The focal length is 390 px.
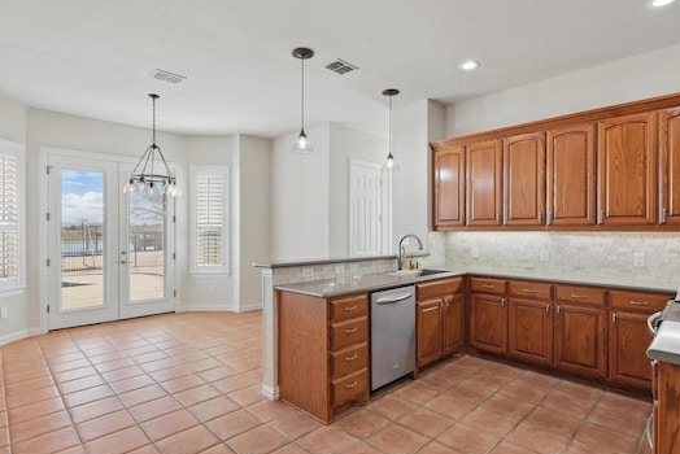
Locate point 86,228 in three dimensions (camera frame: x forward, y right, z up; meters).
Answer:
(5.48, -3.48, -0.03)

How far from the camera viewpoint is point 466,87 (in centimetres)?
416

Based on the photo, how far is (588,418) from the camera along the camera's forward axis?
2.68 metres

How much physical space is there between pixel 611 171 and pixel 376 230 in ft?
12.1

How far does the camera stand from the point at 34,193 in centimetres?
507

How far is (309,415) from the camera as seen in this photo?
2824 mm

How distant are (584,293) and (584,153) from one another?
125cm

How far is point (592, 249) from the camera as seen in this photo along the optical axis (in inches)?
144

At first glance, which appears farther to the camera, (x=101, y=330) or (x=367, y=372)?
(x=101, y=330)

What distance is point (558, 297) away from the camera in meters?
3.36

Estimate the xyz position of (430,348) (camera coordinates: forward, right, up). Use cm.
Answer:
(358, 84, -112)

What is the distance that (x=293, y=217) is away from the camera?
6313 mm

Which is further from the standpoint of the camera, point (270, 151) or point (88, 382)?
point (270, 151)

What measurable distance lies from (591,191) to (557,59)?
1.22 m

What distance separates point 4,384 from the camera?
3452mm

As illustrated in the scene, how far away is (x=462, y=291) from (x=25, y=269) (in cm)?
526

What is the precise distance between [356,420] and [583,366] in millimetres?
2003

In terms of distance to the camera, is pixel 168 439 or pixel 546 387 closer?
pixel 168 439

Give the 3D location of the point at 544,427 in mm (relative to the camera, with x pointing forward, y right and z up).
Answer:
(2576, 1379, -1351)

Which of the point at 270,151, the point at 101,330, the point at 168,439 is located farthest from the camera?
the point at 270,151

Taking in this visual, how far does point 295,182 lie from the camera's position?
630 centimetres

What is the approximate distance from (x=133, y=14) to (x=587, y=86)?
3911 mm

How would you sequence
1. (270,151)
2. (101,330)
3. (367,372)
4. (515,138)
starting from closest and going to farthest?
(367,372) < (515,138) < (101,330) < (270,151)
